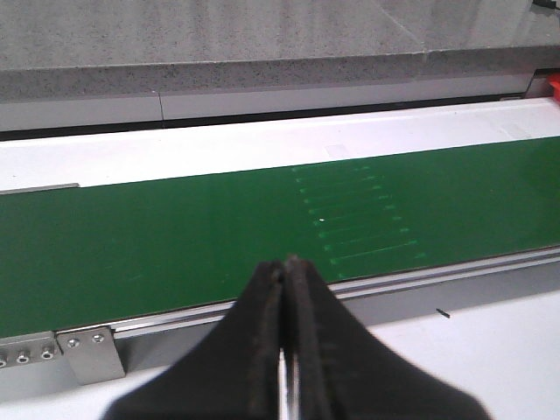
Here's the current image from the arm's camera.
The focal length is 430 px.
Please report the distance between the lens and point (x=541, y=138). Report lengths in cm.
48.9 cm
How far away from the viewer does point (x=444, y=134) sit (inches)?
24.4 in
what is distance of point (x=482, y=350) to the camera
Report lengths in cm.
36.7 cm
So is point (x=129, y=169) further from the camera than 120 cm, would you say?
no
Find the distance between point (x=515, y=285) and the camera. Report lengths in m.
0.418 m
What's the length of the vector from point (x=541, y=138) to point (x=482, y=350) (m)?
0.260 m
